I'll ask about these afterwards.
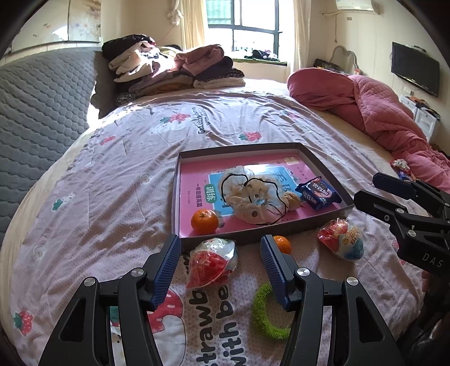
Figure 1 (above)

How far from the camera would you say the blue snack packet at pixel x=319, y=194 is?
Approximately 10.3 in
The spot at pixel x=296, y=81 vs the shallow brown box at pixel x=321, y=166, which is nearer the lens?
The shallow brown box at pixel x=321, y=166
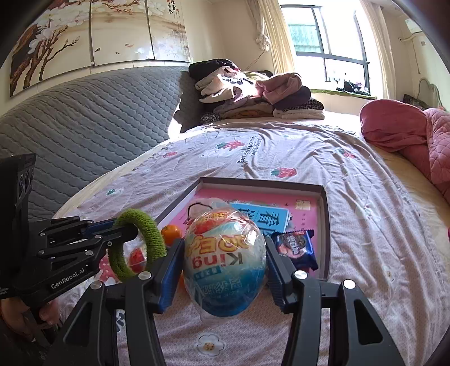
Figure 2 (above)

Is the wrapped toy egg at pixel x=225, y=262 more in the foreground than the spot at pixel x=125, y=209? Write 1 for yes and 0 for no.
1
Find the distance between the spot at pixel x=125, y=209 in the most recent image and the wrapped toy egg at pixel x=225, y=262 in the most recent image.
Approximately 16.0 in
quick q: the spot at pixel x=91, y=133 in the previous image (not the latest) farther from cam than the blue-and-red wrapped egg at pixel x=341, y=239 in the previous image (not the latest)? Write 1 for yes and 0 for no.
1
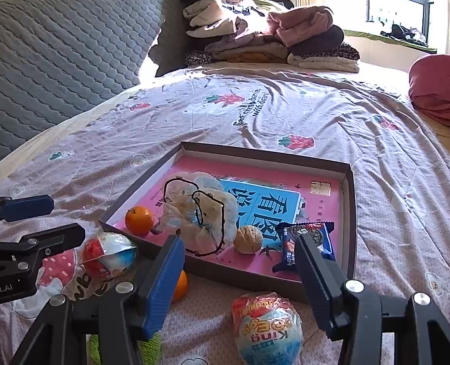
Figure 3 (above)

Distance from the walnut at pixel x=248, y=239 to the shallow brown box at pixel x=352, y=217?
Approximately 5.1 in
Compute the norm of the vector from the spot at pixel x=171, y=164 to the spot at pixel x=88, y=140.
Approximately 11.3 in
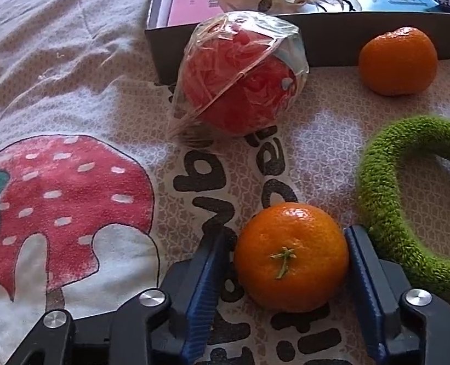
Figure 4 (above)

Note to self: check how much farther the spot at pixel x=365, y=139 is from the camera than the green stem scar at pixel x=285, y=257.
Approximately 1.7 in
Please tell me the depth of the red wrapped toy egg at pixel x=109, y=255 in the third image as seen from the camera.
Approximately 8.7 in
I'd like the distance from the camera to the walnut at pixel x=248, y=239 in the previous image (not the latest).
Approximately 9.7 in
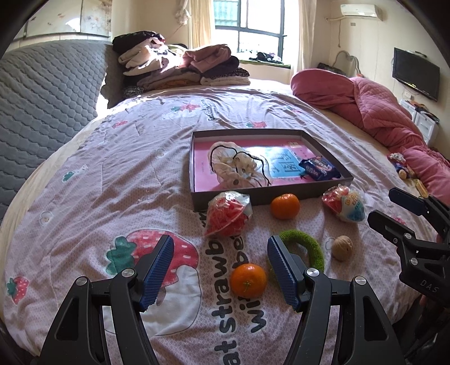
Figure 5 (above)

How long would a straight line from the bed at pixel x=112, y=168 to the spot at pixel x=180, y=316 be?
Approximately 12.9 in
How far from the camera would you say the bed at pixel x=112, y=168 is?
Approximately 12.9 in
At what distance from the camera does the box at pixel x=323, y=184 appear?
Approximately 10.1 in
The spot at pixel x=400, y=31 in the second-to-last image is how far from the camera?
Approximately 5.3 in
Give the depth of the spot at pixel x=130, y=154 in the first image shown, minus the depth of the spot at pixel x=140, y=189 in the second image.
-3.3 in
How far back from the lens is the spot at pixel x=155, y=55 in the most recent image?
Approximately 36.4 in
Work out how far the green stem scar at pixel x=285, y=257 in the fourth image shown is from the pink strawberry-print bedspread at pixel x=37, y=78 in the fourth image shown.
Approximately 8.3 in
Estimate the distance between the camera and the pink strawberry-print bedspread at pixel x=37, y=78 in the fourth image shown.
Approximately 8.2 in
